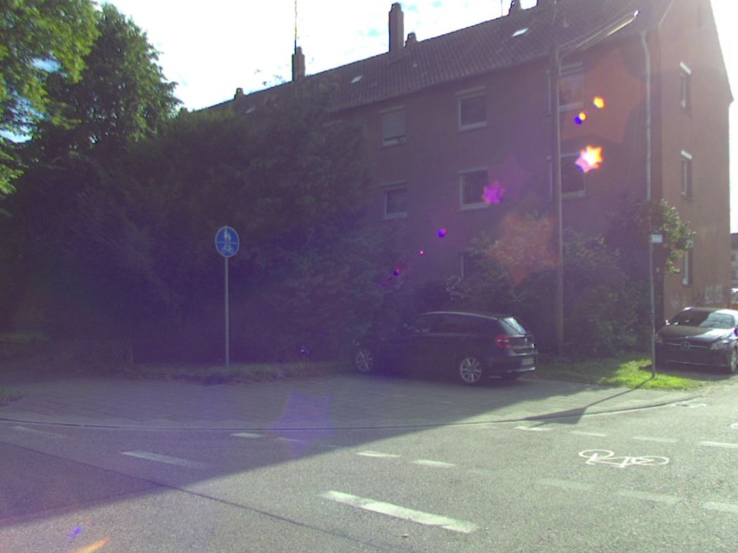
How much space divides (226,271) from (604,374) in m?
8.79

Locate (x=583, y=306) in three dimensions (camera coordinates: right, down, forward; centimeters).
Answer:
(504, 69, 1662)

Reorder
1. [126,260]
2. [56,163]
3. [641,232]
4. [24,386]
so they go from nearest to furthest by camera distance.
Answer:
[24,386] < [126,260] < [641,232] < [56,163]

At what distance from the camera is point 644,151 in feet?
69.7

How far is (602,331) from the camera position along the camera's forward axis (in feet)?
53.4

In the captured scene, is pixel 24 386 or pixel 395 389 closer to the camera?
pixel 395 389

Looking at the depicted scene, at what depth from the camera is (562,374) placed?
1520 cm

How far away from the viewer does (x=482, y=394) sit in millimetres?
12598

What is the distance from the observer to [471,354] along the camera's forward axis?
44.6 feet

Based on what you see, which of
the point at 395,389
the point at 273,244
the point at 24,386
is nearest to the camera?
the point at 395,389

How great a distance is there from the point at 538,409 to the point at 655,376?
5.45 metres

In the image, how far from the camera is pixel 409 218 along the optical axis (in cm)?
2634

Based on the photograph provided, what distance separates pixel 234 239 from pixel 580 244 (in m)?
9.17

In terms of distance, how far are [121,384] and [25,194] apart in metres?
13.8

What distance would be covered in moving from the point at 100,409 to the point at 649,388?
10.0m

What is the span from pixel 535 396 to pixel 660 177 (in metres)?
11.4

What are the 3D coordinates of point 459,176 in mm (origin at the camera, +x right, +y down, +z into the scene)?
(3182, -3439, 25062)

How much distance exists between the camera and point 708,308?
25.0 metres

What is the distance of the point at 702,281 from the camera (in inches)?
958

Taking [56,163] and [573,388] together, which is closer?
[573,388]

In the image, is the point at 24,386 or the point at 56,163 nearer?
the point at 24,386

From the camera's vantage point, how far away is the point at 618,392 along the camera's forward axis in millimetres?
12919

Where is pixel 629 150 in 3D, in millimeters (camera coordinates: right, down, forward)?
(7791, -3669, 21484)
